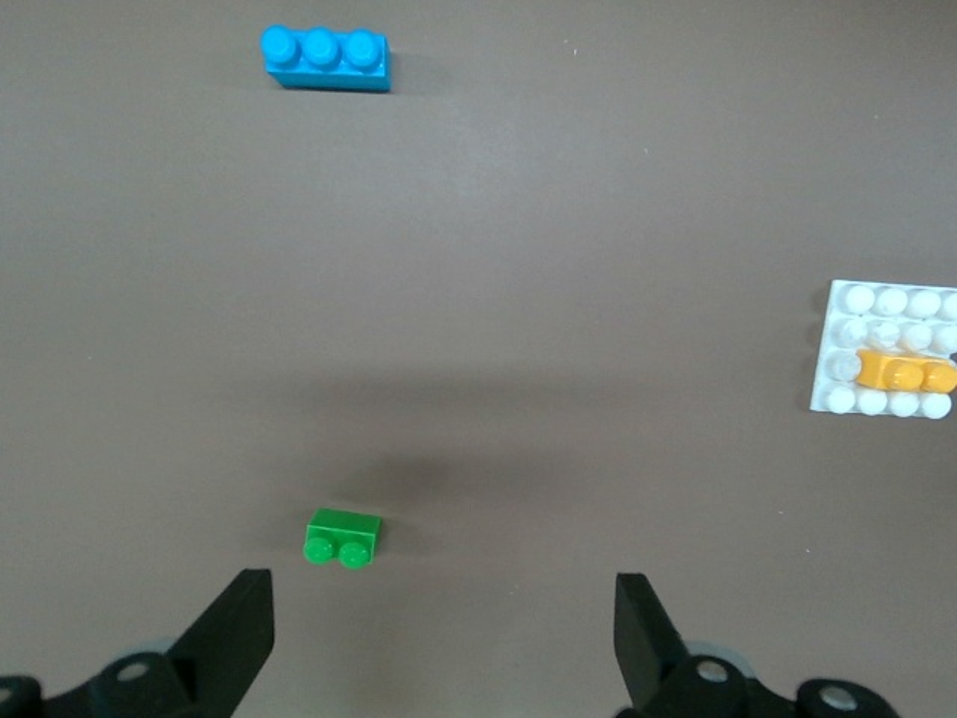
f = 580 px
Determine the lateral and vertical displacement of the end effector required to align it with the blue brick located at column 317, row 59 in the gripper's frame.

left: 11.6 cm / up: 27.1 cm

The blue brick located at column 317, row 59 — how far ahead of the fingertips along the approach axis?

29.9 cm

